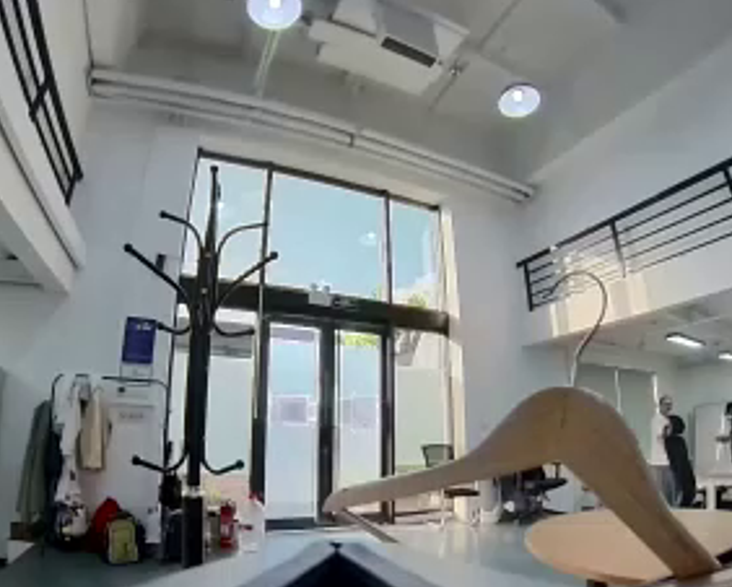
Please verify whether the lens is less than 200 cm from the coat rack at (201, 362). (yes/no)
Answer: Yes.
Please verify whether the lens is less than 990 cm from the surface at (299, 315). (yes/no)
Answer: Yes.
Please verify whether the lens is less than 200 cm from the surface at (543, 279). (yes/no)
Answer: No.
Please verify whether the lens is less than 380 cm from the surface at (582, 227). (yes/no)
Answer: No.
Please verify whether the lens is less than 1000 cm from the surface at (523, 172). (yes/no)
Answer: Yes.
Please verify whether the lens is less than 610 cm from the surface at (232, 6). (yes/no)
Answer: Yes.
